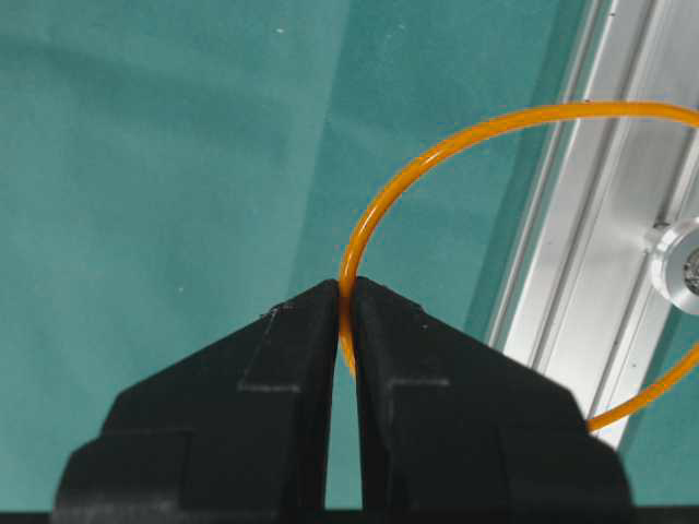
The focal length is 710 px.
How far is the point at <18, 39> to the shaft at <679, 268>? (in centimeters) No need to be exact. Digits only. 26
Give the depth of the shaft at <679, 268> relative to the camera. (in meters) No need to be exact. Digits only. 0.24
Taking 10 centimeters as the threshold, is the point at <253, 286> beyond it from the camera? yes
